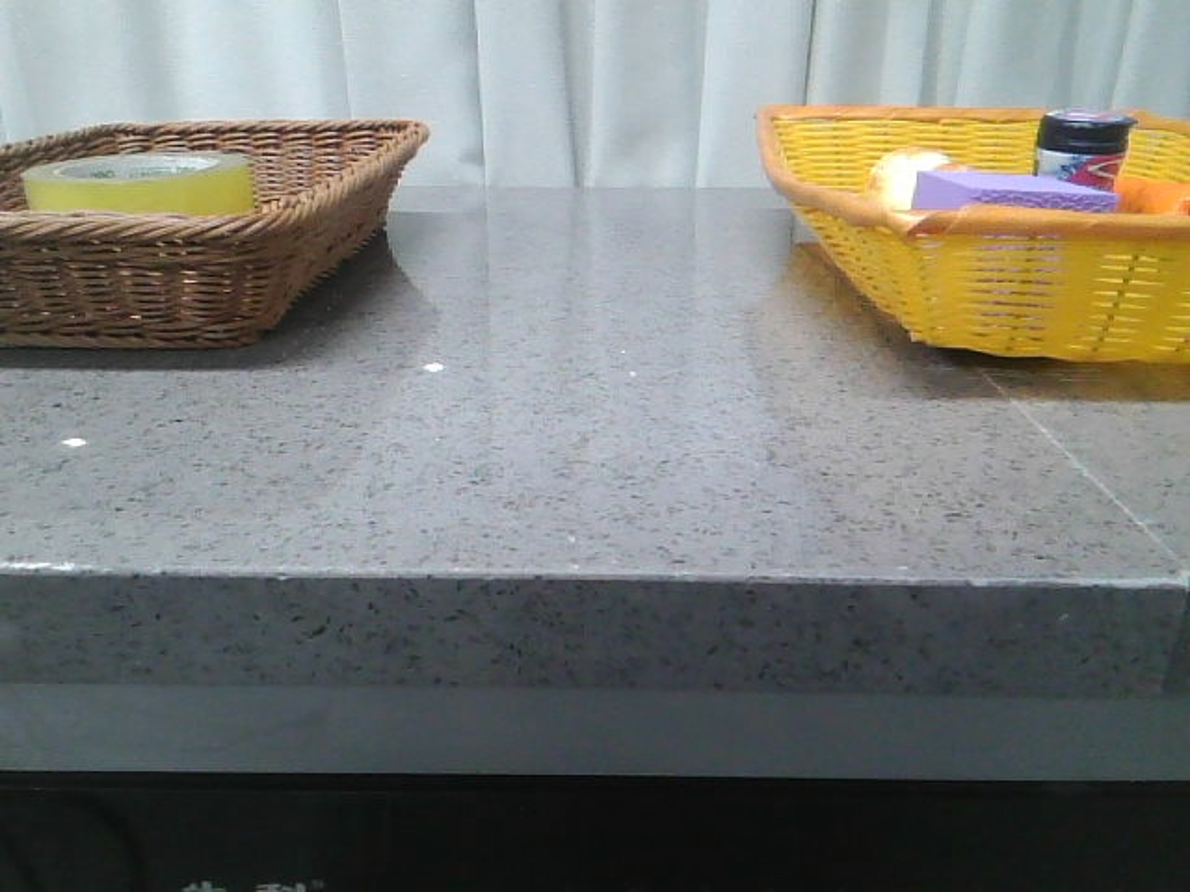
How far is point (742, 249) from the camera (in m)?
0.850
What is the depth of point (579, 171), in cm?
84.0
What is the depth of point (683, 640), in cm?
25.7
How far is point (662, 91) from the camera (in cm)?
81.3
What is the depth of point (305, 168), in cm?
66.9
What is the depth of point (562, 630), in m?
0.257
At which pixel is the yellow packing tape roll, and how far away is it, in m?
(131, 183), 0.526 m
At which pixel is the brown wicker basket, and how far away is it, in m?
(69, 279), 0.381 m
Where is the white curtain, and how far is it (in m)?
(504, 93), 0.798 m
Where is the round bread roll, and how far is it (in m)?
(893, 179), 0.587 m
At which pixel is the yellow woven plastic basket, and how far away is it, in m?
(1057, 285), 0.341 m
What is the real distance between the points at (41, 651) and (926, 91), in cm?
81.7
